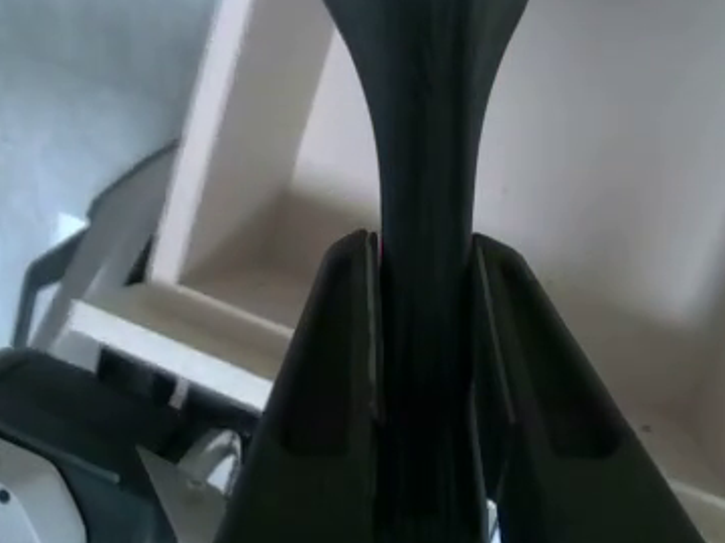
I'd like to know the distance between the spot at [255, 350] and the spot at [503, 114]. Answer in cm. Round it. Say it as you would aloud.
Twenty-five centimetres
I'd like to know the distance between the spot at [513, 152] and the spot at [271, 7]. Answer in cm. Round it. Say it as you would aloud.
Twenty centimetres
I'd like to know the distance between the spot at [677, 257] and the spot at [293, 107]. Answer in cm. Round it. Say it as you would aloud.
Twenty-nine centimetres
How much further from the camera does the spot at [677, 257] appear to be than the spot at [255, 350] (cm)? Round it. Say it as you would aloud.
Eight centimetres
what is distance of the spot at [293, 107] to the camera
Answer in cm. Round it. Say it as you would aloud.
Forty-seven centimetres
Depth to the spot at [271, 7], please. Answer in cm. Round it. Say it as you would aloud.
Thirty-eight centimetres
please estimate depth for the spot at [503, 114]
Answer in cm. Round it. Say it as you would aloud.
Forty-eight centimetres
